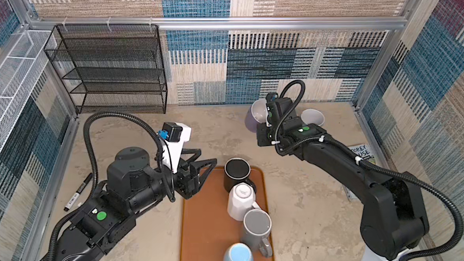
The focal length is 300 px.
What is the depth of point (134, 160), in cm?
49.7
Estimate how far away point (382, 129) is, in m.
1.126
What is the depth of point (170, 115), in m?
1.228
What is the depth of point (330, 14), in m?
0.974
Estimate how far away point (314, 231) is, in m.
0.902
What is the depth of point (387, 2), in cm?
94.5
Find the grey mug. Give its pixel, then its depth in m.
(257, 223), 0.793 m
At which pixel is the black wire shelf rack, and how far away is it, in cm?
(93, 62), 110.6 cm
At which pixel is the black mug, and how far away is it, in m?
(237, 169), 0.922 m
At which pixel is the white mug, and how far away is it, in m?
(242, 196), 0.848 m
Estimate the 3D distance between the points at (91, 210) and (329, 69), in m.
1.011
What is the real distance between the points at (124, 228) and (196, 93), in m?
0.809
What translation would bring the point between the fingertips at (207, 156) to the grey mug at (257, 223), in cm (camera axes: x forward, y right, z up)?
13.6, 13.3, -18.7
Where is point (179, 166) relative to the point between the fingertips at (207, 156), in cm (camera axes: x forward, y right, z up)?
-7.7, -5.6, -1.3
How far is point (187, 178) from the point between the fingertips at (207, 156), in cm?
10.8
